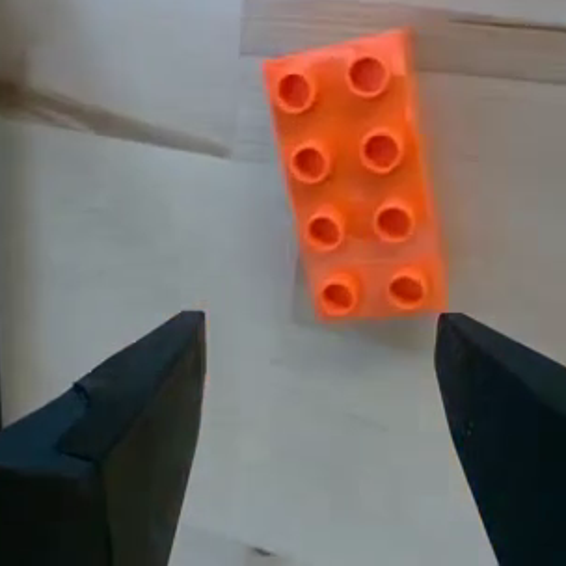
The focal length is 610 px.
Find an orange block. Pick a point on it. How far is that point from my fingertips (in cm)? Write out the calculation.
Where the fingertips would meet: at (330, 342), depth ~ 11.0 cm
Orange block: at (354, 175), depth ~ 13.5 cm
Ahead = object depth - fingertip depth = 13.5 - 11.0 = 2.5 cm
Right of the fingertips ~ 0.8 cm
Down from the fingertips ~ -3.3 cm
Distance = sqrt(ahead**2 + right**2 + down**2) = sqrt(2.5**2 + 0.8**2 + (-3.3)**2) = 4.2 cm
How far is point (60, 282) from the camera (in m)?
0.20
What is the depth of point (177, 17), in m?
0.16
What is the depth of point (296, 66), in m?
0.13
